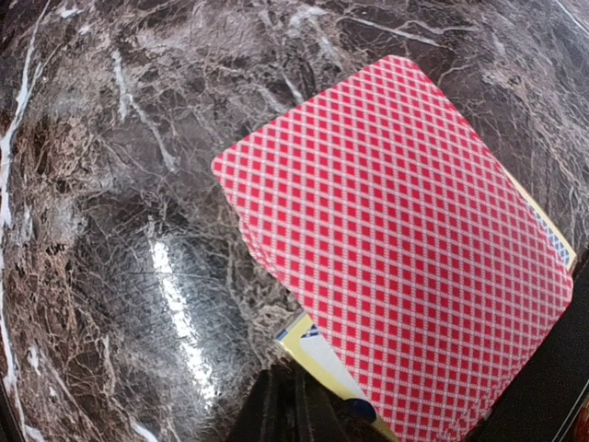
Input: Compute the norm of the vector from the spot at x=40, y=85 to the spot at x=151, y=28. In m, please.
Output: around 0.07 metres
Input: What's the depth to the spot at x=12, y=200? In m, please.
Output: around 0.12 metres
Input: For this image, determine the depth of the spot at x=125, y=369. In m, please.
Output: around 0.10 metres
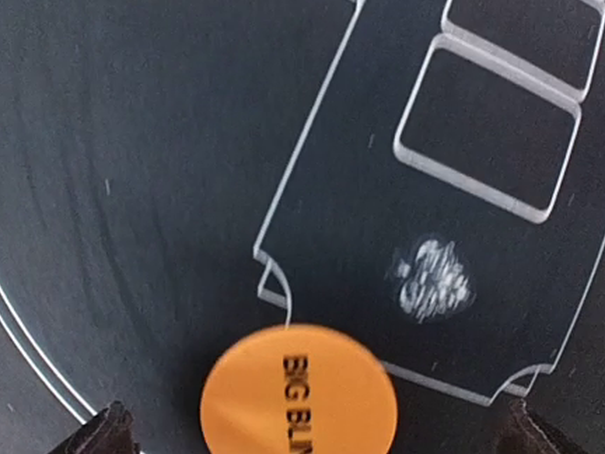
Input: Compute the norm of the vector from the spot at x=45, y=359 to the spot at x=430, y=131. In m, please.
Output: around 0.12 metres
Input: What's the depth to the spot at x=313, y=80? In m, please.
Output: around 0.11 metres
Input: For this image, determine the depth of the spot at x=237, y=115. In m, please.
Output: around 0.11 metres
